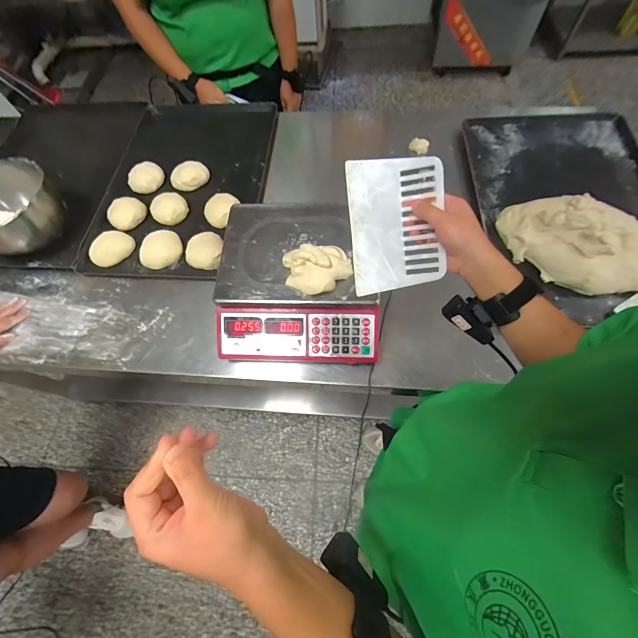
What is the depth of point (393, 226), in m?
0.405
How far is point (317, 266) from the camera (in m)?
0.527
